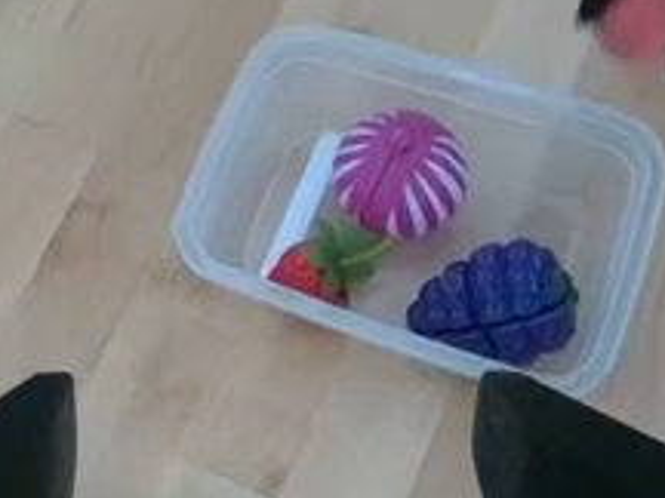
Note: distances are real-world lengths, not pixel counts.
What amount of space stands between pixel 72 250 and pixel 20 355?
53 millimetres

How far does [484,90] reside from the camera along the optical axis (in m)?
0.414

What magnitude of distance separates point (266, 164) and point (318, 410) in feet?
0.363

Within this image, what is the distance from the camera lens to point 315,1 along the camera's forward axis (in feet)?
1.608

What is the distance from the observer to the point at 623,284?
15.05 inches

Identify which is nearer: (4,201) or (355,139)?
(355,139)

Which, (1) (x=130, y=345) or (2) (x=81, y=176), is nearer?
(1) (x=130, y=345)

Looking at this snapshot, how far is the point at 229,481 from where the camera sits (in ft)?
1.324

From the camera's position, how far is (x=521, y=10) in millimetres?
488

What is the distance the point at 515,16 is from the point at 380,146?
0.389ft

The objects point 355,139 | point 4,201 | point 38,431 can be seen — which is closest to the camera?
point 38,431

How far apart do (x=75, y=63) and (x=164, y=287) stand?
0.127 metres

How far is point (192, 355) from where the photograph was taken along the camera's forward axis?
423 mm

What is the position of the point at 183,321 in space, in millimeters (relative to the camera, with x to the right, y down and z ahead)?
(-66, 31, 429)

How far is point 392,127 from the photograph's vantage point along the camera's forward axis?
0.419 m

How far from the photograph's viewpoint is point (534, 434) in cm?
9.4

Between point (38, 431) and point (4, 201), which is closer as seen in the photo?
point (38, 431)

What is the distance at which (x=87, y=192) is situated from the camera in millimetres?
451

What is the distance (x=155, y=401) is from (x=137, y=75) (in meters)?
0.161

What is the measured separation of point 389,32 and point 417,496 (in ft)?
0.712

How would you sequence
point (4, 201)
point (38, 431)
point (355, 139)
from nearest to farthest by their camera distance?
point (38, 431), point (355, 139), point (4, 201)

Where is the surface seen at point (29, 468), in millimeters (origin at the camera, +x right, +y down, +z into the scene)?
(-26, 19, 81)

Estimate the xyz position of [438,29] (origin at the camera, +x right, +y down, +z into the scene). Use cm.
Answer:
(4.8, -10.4, 48.4)
